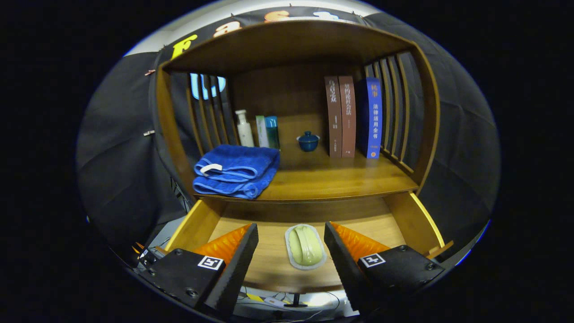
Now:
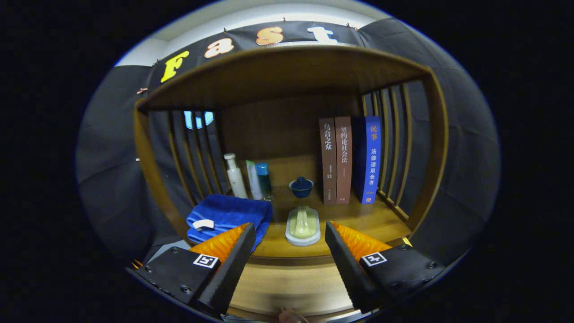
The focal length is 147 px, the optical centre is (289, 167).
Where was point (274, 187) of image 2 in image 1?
[282, 144]
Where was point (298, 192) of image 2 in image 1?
[305, 144]
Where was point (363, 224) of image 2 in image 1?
[369, 174]
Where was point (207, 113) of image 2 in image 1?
[220, 79]
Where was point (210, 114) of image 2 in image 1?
[223, 79]
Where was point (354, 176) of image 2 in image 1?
[359, 133]
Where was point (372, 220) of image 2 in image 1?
[378, 172]
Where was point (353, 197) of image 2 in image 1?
[358, 152]
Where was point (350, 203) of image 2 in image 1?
[355, 158]
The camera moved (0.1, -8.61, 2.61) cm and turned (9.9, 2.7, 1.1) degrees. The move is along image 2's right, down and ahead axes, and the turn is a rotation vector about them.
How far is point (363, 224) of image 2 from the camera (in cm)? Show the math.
Match in image 1: (369, 174)
Lens distortion: too large to triangulate
Estimated depth ≈ 28.8 cm
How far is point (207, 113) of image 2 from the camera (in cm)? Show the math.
Match in image 1: (220, 79)
Lens distortion: too large to triangulate
Estimated depth ≈ 44.2 cm
